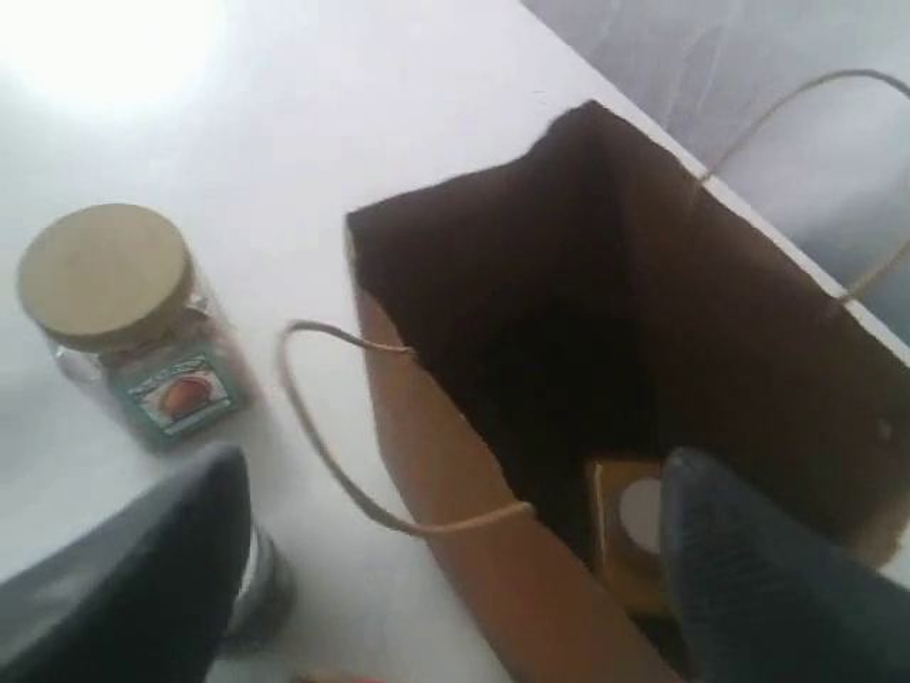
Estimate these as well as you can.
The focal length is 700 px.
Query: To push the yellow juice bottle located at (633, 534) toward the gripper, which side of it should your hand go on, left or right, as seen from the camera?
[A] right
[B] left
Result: [A]
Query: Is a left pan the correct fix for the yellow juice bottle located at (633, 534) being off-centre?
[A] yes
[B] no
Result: [B]
